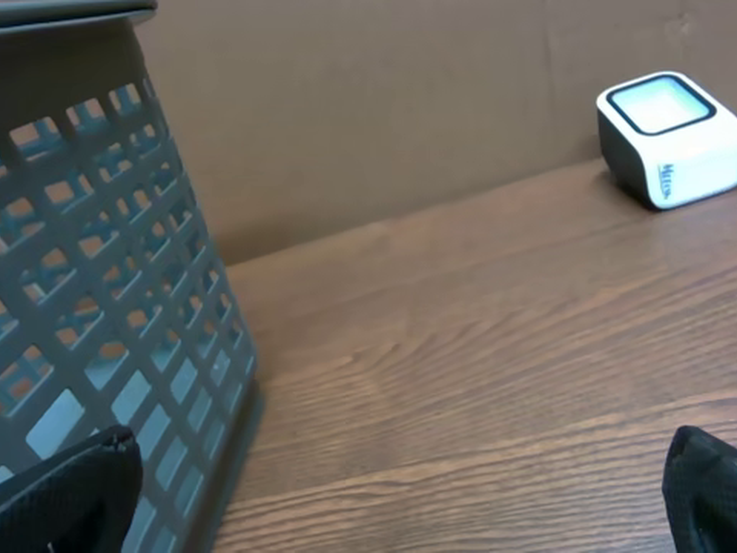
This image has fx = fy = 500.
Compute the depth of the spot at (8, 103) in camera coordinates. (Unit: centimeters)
Looks like 18.6 cm.

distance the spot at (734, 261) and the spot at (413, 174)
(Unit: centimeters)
Somewhere around 35.0 cm.

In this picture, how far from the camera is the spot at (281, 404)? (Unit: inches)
15.3 in.

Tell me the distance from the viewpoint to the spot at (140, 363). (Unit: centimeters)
Around 24.4 cm.

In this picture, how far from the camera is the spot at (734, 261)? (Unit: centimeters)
35.1 cm, roughly.

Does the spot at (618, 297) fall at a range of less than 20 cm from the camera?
no

